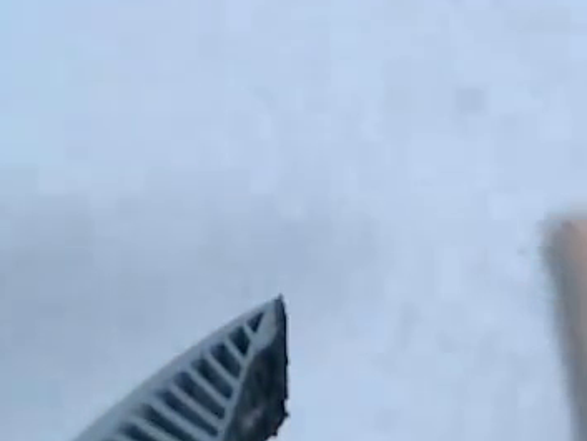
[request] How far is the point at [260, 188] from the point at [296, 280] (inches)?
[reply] 1.0 inches
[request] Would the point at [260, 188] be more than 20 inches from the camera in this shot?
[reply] no
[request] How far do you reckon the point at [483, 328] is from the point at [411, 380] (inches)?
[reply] 0.9 inches
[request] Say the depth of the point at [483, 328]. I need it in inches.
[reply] 7.5 inches
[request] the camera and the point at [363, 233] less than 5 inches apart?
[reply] no
